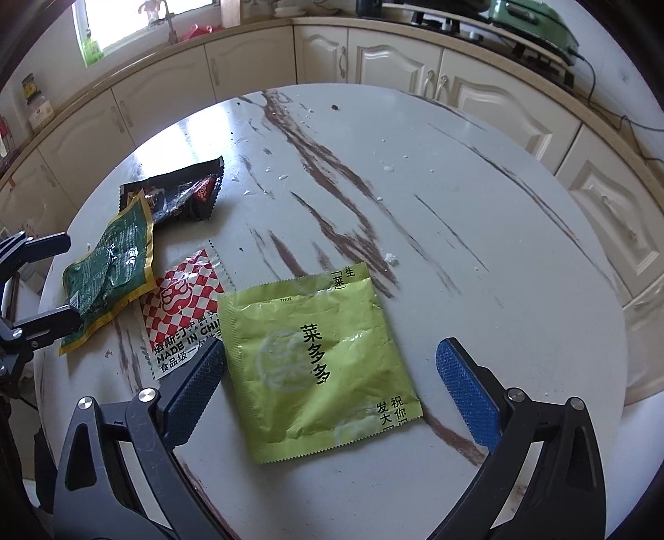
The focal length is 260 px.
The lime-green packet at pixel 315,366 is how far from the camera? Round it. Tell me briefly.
That's 11cm.
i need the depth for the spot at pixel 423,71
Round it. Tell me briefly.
Roughly 56cm from the viewpoint.
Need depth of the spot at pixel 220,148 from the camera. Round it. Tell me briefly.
Depth: 21cm.
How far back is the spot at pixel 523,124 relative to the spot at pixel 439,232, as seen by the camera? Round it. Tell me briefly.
26cm.
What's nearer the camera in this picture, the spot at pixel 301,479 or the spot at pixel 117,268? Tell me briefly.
the spot at pixel 301,479
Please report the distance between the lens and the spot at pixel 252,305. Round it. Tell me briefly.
12cm, roughly.
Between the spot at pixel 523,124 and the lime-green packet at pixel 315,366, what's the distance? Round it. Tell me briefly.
Around 70cm, point to point.
